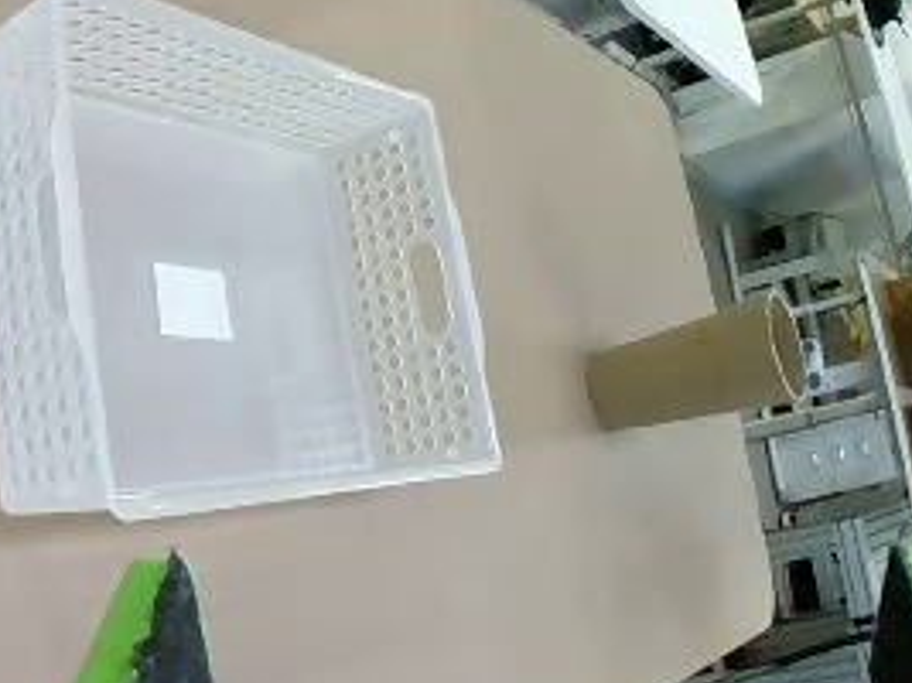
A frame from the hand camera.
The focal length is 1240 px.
which direction does the cup need to be dragged to reach the basket located at (227,251), right or left?
Answer:
left
Moving the basket located at (227,251) toward the cup: up or down, as seen in the picture?
Answer:
down
Check this for me: is the cup narrower than 100 mm?
Answer:
yes
Is the cup positioned nearer to the camera than the basket located at (227,251), or farther away from it? Answer with closer or farther.
Answer:
farther
